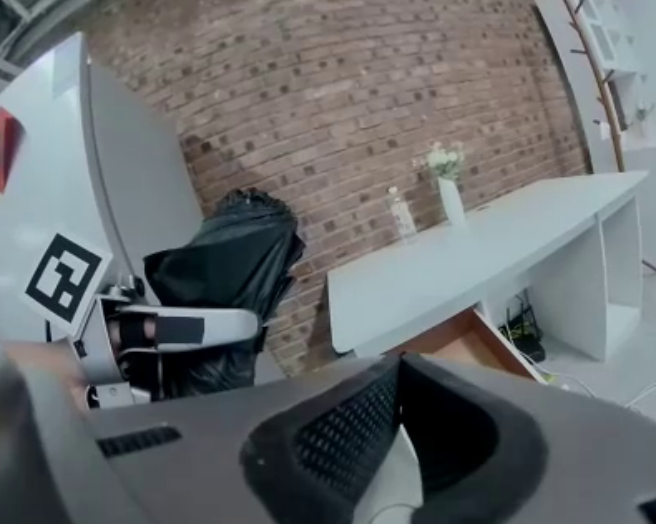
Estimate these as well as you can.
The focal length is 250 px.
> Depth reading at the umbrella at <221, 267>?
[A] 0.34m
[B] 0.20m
[B] 0.20m
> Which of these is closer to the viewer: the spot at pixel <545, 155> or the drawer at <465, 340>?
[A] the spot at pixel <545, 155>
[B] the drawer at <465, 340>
[B] the drawer at <465, 340>
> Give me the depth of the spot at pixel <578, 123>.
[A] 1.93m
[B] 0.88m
[B] 0.88m
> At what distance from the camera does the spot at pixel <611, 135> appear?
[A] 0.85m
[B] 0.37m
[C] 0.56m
[C] 0.56m
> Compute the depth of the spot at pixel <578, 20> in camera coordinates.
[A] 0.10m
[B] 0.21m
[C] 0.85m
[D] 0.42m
[D] 0.42m
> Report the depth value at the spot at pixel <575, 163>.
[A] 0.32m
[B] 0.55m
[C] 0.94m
[C] 0.94m
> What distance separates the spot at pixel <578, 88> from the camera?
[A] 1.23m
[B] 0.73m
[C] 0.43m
[B] 0.73m
